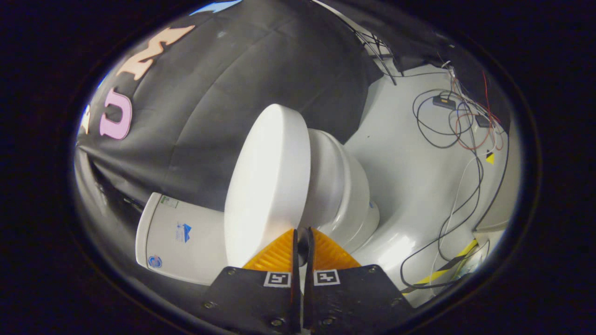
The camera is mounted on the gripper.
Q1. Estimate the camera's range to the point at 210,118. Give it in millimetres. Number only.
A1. 499

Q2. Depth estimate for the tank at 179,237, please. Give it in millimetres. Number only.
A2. 303

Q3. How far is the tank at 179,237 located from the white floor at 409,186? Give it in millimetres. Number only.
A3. 755

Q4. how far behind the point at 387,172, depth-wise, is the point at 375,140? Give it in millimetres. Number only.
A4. 96

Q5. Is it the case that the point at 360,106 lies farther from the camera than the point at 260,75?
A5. Yes.

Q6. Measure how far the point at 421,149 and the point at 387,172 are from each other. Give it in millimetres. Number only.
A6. 175

